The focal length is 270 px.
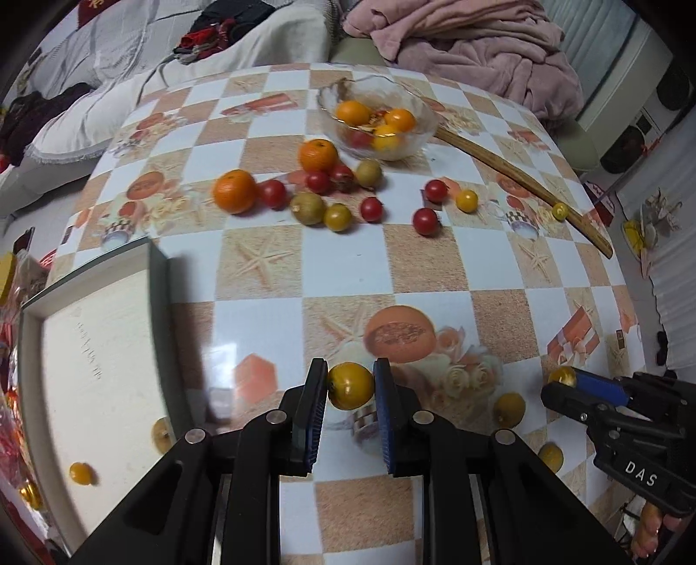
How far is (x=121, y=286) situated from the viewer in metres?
0.168

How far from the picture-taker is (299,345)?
17.5 cm

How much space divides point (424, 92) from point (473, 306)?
352 mm

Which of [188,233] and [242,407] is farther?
[188,233]

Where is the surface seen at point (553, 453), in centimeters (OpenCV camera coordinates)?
(16.4, 12.7, 14.2)

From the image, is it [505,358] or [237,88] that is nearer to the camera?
[505,358]

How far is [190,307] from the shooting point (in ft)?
0.572

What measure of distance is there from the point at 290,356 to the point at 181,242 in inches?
5.37

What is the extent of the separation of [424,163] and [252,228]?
18.9cm

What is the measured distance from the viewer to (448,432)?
0.069 m

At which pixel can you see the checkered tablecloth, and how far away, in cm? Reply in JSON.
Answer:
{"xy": [435, 270], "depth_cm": 20.7}

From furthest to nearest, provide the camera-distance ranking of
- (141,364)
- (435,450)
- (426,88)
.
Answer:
(426,88) → (141,364) → (435,450)

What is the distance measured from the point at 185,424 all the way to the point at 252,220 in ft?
0.543

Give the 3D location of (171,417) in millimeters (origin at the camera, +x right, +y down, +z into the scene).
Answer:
(-107, 72, 122)

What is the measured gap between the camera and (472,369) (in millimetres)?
181

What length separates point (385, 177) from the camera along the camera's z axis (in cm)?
23.9

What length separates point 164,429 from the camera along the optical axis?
119 mm

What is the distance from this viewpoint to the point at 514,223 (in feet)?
0.792
